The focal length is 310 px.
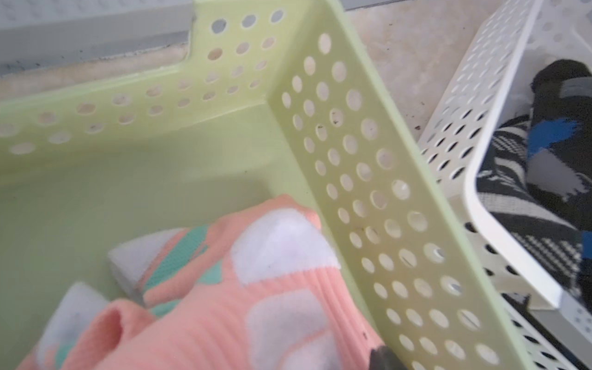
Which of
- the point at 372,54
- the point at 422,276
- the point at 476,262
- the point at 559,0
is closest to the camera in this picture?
the point at 476,262

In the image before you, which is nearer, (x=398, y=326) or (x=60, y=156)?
(x=60, y=156)

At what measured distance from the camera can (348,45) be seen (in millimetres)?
138

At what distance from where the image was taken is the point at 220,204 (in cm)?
17.1

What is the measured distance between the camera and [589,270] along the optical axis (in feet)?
0.621

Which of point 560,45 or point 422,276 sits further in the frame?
point 560,45

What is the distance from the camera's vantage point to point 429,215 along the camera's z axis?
0.135 meters

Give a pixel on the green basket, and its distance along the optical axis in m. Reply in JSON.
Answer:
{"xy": [350, 127], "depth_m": 0.153}

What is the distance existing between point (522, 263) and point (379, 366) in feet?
0.312

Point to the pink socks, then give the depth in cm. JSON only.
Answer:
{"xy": [206, 342], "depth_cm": 8.9}

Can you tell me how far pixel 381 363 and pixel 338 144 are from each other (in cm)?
10.2

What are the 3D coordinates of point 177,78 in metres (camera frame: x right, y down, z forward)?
(-0.053, -0.044, 0.135)

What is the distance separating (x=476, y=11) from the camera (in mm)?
342

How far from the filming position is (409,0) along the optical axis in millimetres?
302

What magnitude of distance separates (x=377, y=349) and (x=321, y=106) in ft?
0.363

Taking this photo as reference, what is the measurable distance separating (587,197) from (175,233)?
243 millimetres

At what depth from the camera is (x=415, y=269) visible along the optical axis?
15.1 centimetres

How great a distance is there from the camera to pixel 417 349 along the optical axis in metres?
0.168

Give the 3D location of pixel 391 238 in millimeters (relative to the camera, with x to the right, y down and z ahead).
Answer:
(46, 24, 156)
